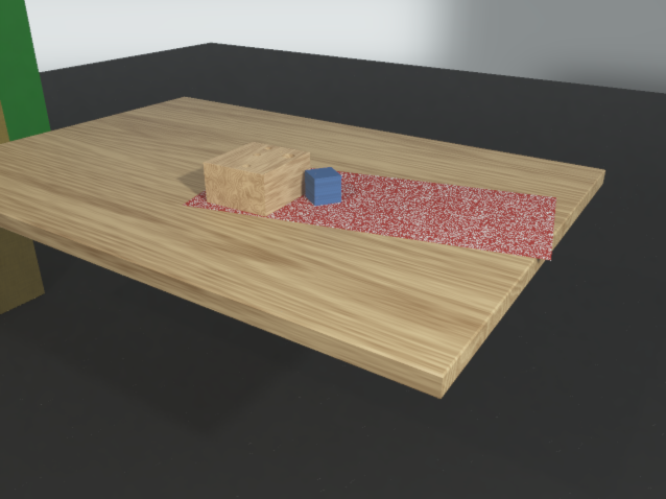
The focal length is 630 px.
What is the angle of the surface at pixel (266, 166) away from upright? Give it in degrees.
89°
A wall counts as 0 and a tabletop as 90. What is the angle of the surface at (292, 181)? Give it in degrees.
0°
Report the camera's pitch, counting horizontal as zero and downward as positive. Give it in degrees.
26°
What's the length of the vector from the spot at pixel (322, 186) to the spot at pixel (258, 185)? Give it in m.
0.106 m
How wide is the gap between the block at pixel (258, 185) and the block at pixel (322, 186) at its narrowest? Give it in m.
0.007 m
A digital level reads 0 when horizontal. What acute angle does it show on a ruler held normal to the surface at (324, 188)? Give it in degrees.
0°
